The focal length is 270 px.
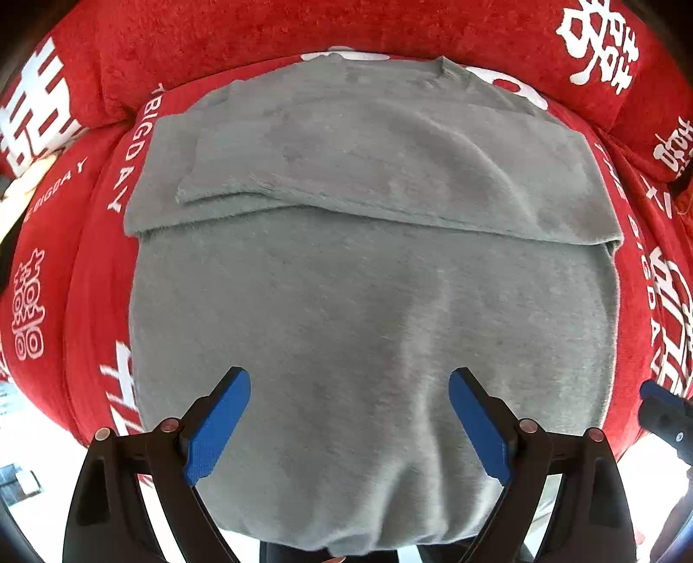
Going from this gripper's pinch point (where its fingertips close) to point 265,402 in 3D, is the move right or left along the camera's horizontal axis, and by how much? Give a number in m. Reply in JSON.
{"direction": "left", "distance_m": 0.050}

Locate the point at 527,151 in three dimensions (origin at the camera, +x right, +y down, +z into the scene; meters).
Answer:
(0.157, -0.125, 0.169)

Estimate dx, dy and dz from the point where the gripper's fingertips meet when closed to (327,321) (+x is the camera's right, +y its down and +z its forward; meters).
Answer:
(-0.011, -0.020, 0.023)

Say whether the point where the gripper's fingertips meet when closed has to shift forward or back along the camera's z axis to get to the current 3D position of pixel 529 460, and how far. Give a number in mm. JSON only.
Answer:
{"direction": "back", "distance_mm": 80}

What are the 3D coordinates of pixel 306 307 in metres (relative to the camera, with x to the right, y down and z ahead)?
(-0.024, 0.007, 0.155)

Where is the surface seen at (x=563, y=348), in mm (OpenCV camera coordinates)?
(160, 40, 149)

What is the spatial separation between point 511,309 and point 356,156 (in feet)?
0.477

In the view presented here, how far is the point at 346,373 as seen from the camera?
0.484ft

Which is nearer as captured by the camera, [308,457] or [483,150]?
[308,457]

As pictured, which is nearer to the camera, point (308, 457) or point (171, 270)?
point (308, 457)

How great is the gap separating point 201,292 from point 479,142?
0.756 feet

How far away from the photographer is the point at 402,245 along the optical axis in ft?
0.527

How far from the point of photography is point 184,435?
0.062 metres

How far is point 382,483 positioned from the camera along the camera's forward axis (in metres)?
0.136

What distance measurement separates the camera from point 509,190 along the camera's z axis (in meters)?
0.152

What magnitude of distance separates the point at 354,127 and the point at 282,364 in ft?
0.559

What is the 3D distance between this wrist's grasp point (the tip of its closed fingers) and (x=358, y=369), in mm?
19

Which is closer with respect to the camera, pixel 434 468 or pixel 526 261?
pixel 434 468

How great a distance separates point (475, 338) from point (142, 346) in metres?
0.231

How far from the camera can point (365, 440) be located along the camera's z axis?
0.140m

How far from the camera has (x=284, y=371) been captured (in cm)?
14.9

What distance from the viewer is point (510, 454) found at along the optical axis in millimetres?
57

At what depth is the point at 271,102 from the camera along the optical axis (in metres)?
0.185

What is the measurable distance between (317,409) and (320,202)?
0.124 metres

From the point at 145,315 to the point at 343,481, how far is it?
0.587 ft
